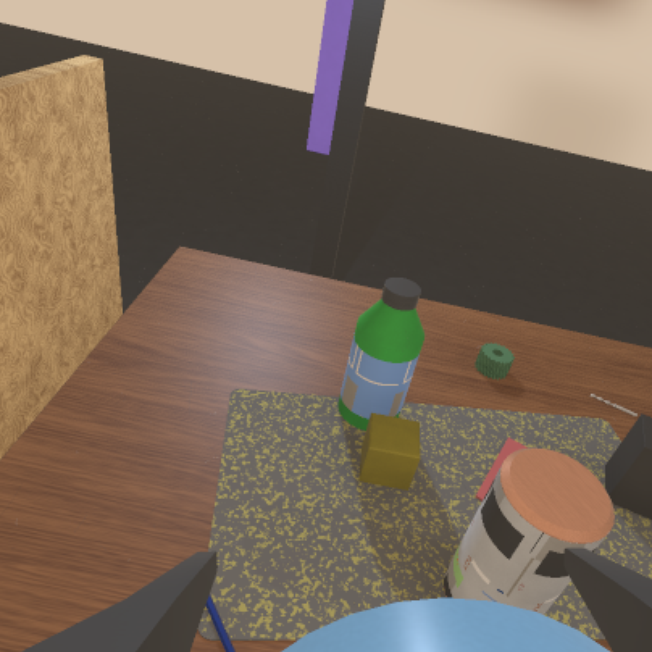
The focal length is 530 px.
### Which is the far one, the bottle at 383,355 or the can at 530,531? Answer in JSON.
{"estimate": "bottle"}

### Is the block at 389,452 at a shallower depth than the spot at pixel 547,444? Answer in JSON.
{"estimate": true}

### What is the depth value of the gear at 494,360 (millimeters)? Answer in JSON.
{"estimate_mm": 565}

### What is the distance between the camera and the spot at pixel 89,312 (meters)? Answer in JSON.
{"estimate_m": 0.690}

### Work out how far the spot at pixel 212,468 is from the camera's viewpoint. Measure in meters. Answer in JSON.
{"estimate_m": 0.421}

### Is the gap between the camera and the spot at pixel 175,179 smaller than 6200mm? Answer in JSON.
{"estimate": true}

